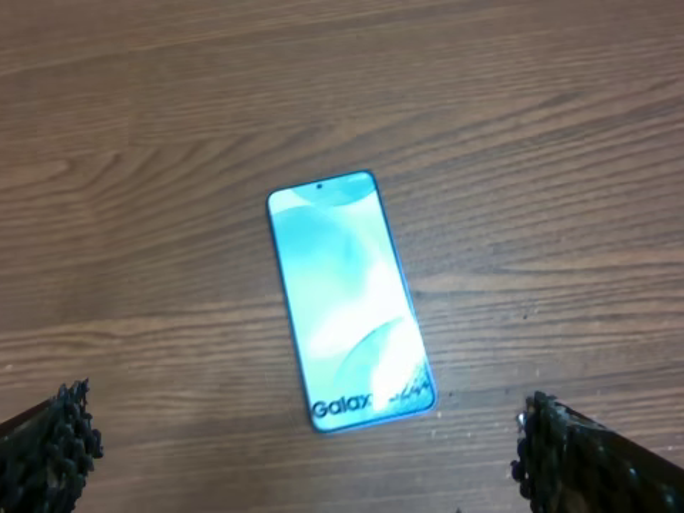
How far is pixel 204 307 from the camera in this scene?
297mm

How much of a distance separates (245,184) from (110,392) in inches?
6.38

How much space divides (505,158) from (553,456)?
0.876ft

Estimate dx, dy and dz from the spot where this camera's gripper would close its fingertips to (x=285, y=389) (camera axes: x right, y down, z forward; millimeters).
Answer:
(-28, 48, 187)

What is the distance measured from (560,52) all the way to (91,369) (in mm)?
397

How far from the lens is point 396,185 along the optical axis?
0.321 m

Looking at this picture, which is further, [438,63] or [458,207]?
[438,63]

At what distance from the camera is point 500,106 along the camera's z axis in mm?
338

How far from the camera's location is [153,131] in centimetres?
33.4

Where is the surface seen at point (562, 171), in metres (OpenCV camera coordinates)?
(0.148, -0.057, 0.323)

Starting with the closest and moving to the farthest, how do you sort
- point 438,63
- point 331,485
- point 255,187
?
point 331,485, point 255,187, point 438,63

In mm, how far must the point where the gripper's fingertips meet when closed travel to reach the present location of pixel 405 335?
194

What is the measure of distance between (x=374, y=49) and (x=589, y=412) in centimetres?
28.6

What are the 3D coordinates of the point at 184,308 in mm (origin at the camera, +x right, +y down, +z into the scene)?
(-103, 34, 296)

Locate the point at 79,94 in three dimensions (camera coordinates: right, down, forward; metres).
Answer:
(-0.204, -0.125, 0.344)

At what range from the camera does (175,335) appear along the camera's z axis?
0.956 feet

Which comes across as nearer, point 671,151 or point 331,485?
point 331,485

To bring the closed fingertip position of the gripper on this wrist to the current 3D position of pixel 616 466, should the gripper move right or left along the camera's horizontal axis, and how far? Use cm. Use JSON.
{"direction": "right", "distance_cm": 4.9}

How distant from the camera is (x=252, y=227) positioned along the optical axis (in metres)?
0.312

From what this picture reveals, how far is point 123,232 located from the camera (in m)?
0.311

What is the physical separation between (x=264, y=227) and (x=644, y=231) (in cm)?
24.8

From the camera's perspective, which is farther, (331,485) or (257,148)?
(257,148)

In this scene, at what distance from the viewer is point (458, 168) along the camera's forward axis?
324mm

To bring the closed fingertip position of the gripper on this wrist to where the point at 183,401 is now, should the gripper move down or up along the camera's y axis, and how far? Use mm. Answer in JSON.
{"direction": "down", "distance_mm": 56}

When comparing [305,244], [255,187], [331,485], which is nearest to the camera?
[331,485]

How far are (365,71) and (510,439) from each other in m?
0.267

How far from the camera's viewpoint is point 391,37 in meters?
0.356
